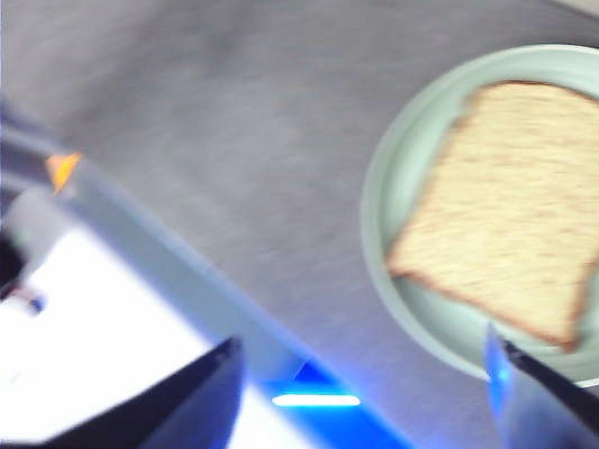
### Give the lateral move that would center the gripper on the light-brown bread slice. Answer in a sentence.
The horizontal offset in the image from the tool tip to the light-brown bread slice is 90 millimetres to the right.

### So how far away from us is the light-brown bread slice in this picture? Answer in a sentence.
The z-distance from the camera to the light-brown bread slice is 294 millimetres.

